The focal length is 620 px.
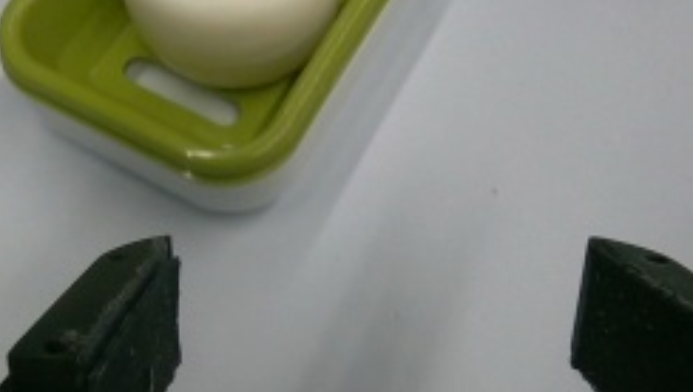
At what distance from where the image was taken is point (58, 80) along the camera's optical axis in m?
0.164

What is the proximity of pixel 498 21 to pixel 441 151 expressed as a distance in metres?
0.060

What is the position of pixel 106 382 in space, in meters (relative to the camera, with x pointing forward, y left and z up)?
(0.067, 0.027, -0.021)

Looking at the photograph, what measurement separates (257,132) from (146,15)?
0.147ft

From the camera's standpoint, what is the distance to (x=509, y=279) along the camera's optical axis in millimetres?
191

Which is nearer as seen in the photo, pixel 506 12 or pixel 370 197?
pixel 370 197

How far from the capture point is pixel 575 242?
0.648 feet

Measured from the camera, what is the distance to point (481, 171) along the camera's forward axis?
206 millimetres

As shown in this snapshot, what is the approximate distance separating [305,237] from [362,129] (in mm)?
43

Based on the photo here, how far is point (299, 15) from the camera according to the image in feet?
0.567

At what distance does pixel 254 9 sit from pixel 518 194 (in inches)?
3.97

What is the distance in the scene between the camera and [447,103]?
0.216 metres

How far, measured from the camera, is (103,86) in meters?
0.194

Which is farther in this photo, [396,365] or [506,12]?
[506,12]

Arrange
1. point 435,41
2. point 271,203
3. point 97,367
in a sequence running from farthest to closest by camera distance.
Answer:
1. point 435,41
2. point 271,203
3. point 97,367

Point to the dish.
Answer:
(75, 75)

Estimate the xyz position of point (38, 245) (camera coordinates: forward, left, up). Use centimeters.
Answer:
(18.4, 9.4, -1.5)

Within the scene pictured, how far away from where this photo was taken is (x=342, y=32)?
17.4cm
